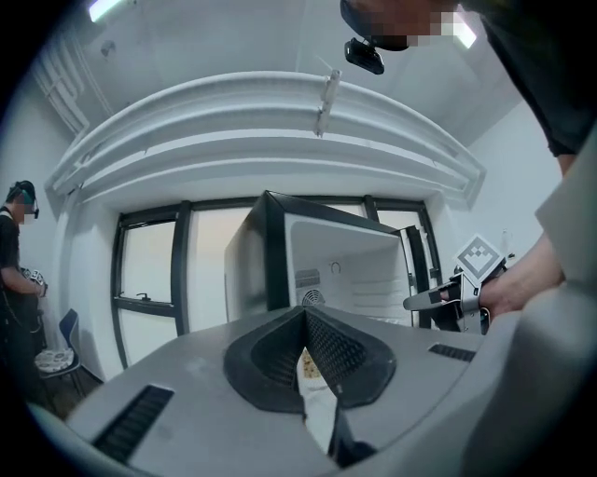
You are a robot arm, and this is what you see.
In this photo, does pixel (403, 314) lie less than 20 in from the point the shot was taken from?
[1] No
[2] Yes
2

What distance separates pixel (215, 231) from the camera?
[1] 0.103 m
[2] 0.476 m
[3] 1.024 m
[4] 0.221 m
3

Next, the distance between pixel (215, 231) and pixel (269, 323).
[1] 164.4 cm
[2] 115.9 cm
2

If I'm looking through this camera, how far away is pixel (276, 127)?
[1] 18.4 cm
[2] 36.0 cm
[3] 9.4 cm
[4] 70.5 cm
4

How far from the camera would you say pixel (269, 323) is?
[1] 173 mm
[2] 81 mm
2

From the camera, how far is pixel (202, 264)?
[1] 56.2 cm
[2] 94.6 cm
2

